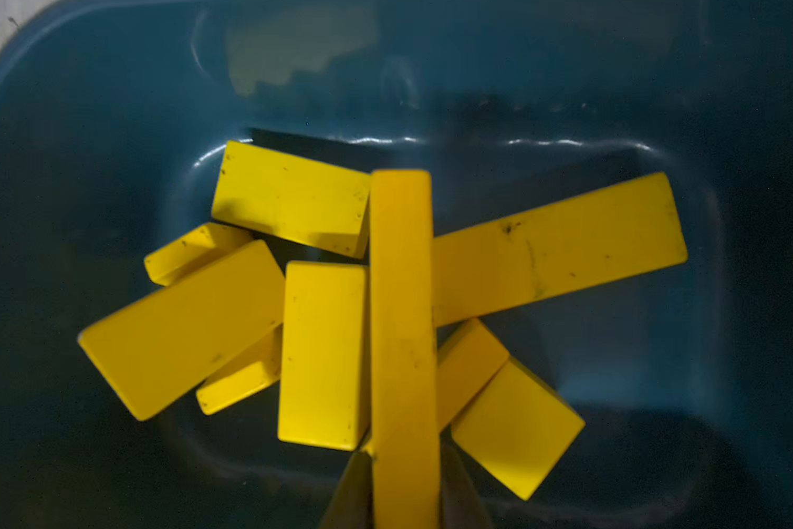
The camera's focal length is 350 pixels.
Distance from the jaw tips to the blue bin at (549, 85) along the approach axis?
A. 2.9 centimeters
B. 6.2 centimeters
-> B
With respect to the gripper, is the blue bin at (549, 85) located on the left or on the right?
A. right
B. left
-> A
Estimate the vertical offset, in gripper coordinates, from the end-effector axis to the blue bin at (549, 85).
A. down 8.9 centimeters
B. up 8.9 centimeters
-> B
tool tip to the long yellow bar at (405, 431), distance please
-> 2.6 centimeters
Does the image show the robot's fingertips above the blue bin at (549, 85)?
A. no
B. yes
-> A
